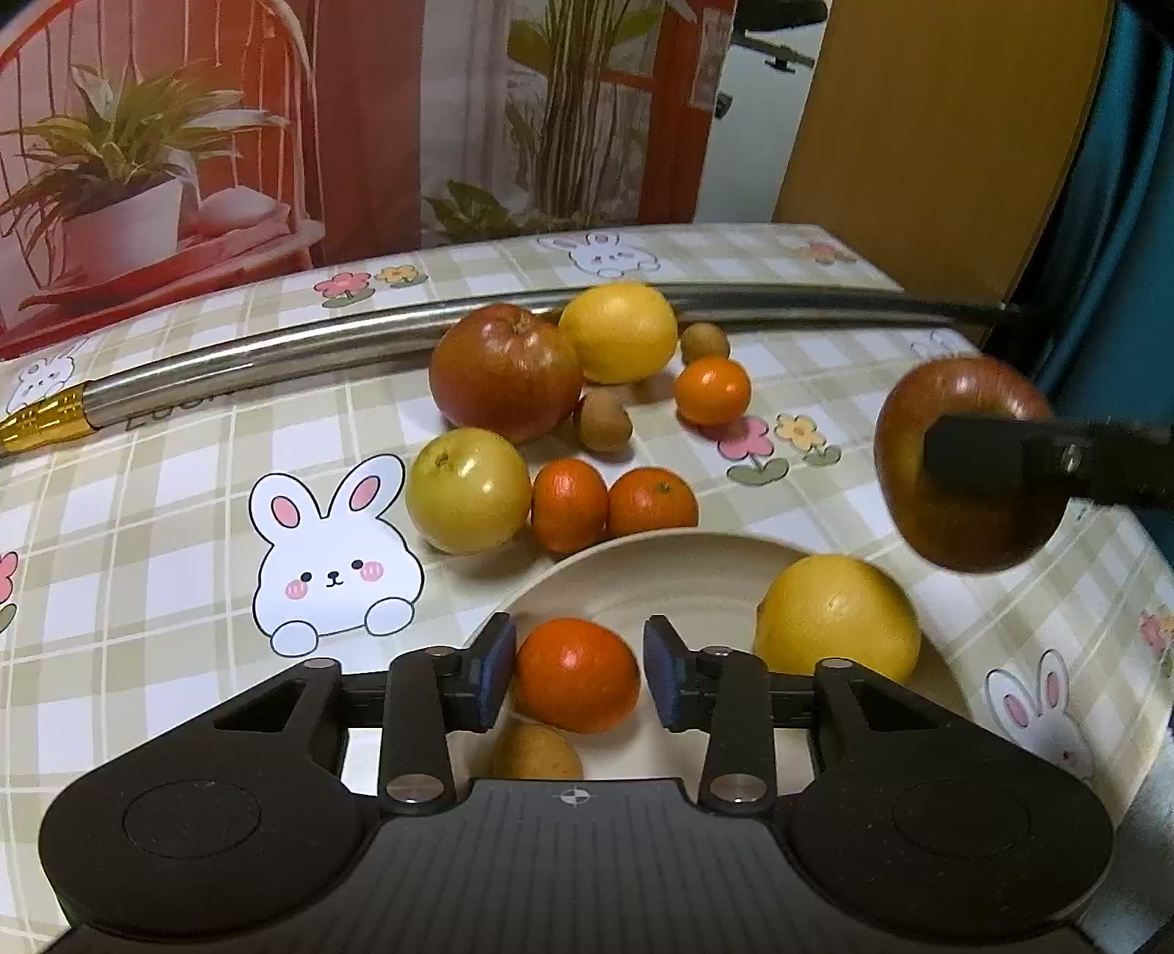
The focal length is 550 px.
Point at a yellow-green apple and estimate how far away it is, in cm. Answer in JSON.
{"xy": [467, 489], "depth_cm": 18.7}
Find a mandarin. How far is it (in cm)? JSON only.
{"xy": [577, 674], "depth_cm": 13.6}
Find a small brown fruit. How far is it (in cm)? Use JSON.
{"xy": [535, 752], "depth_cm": 13.7}
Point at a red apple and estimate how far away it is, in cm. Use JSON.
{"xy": [507, 374], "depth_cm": 22.0}
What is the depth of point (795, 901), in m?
0.040
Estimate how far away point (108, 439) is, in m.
0.223
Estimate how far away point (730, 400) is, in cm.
25.9
